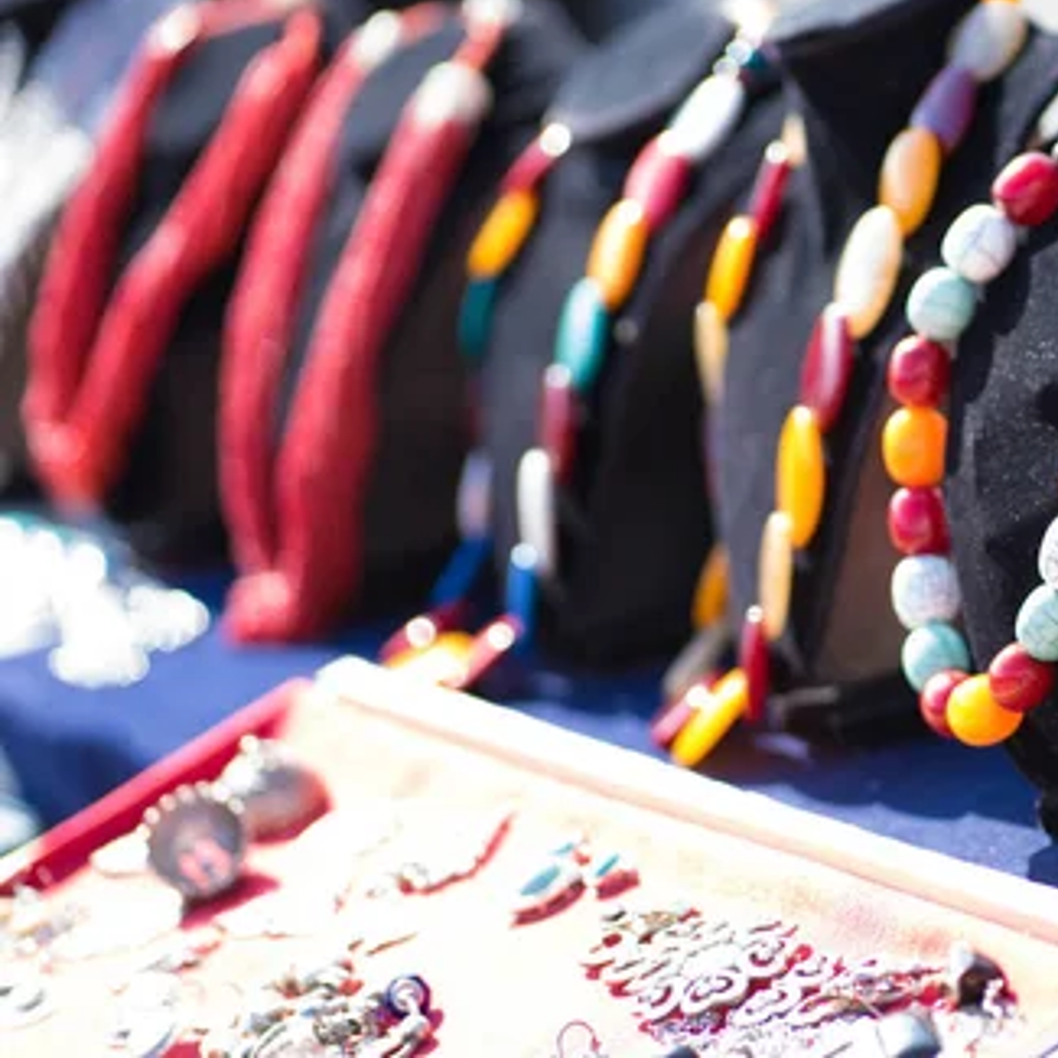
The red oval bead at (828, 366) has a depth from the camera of 116.2 centimetres.
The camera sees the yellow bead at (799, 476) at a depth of 116.8 centimetres.
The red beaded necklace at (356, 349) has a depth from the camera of 134.2 centimetres.
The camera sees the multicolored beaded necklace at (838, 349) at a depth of 116.0 centimetres.
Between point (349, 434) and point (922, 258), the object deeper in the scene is point (349, 434).
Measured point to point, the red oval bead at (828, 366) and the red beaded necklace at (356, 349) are 24.9 centimetres apart.
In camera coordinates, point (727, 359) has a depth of 121.7 centimetres.
